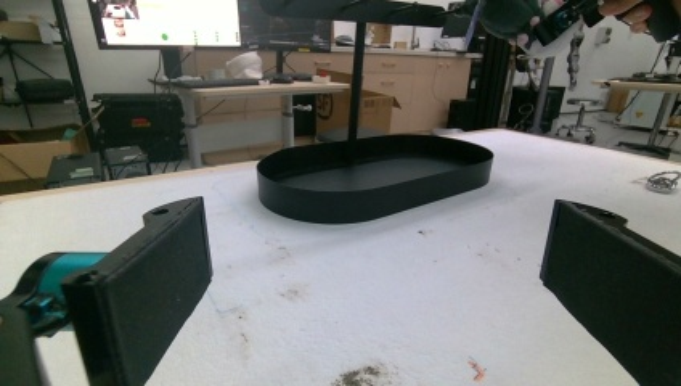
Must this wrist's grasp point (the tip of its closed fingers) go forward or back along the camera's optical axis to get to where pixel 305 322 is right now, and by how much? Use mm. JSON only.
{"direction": "forward", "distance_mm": 79}

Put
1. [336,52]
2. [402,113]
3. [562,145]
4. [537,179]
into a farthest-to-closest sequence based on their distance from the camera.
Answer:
[402,113]
[336,52]
[562,145]
[537,179]

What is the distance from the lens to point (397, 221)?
313mm

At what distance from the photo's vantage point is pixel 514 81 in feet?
12.163

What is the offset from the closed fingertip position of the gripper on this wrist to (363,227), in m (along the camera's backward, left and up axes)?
(-0.185, -0.010, -0.022)

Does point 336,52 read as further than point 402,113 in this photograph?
No

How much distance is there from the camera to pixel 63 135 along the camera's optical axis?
2.198 m

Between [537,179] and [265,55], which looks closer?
[537,179]

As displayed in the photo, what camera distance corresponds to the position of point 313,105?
8.567ft

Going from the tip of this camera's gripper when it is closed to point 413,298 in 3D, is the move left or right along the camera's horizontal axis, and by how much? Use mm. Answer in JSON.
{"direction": "right", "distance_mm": 35}

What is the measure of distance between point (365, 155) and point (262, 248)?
0.813ft

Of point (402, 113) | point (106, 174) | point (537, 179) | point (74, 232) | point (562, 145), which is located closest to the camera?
point (74, 232)

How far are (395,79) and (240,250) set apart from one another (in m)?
3.066

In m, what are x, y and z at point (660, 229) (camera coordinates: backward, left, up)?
(-0.311, -0.288, -0.032)

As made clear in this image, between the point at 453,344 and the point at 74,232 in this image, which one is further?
the point at 74,232

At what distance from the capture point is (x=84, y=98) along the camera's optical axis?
7.386 ft

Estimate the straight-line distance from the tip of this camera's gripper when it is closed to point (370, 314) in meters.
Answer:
0.106

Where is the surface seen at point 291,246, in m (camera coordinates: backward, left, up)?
(-0.267, 0.038, -0.041)

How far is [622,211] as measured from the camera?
344 millimetres

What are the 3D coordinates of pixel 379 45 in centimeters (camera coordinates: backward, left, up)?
(-297.9, -33.4, 126.1)

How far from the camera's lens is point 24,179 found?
1892mm

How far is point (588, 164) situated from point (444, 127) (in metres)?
3.233

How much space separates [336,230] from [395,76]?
302.0cm

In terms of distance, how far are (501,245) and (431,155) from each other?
0.248 m

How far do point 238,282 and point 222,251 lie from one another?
0.043 metres

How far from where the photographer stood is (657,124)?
3.287 m

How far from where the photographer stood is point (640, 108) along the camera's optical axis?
145.64 inches
